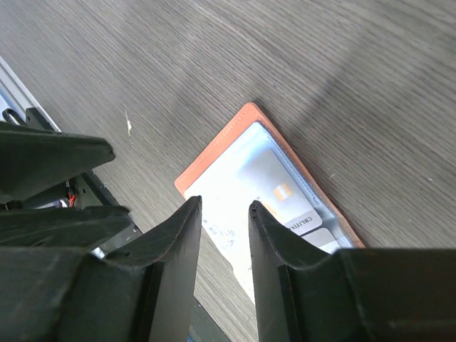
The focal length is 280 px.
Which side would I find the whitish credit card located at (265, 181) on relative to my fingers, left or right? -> The whitish credit card located at (265, 181)? right.
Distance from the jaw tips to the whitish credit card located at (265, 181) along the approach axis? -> About 2 centimeters along the axis.
